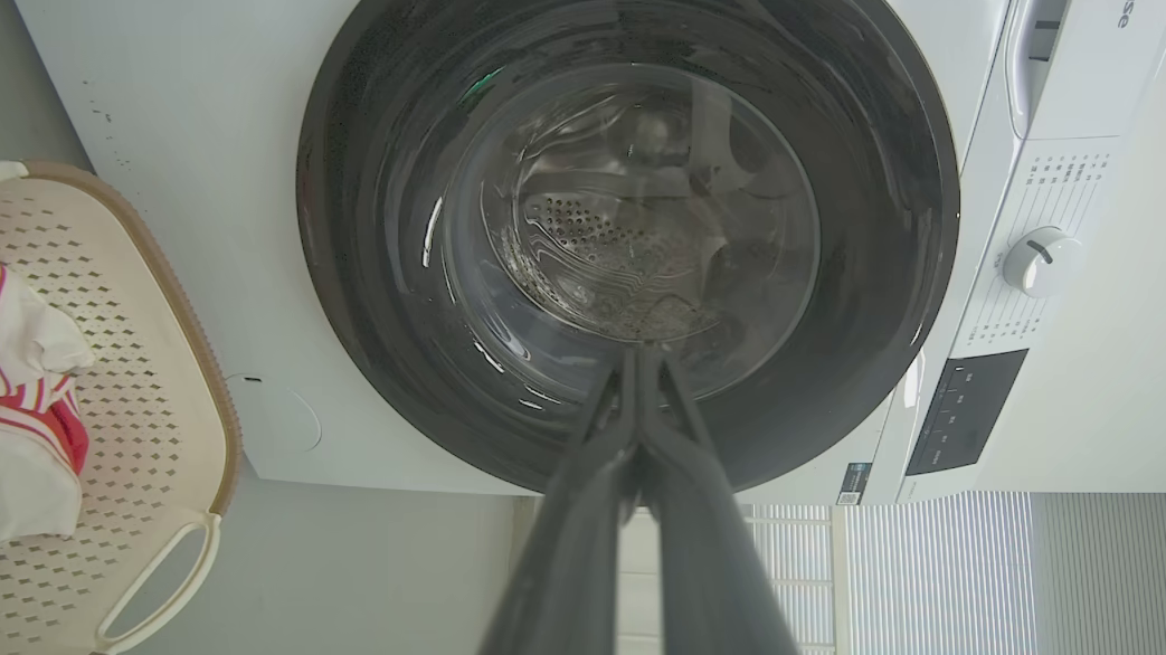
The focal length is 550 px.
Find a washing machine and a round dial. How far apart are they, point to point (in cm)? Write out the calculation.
Washing machine: pixel (491, 159), depth ≈ 44.9 cm
Round dial: pixel (1037, 271), depth ≈ 43.9 cm
Difference in the image plane ≈ 45.3 cm
Depth difference = 44.9 - 43.9 = 1.0 cm
Distance = sqrt(difference in the image plane^2 + depth difference^2) = sqrt(45.3^2 + 1.0^2) = 45.3 cm
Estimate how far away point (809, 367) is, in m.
0.470
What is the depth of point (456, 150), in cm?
41.3
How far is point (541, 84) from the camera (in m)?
0.394
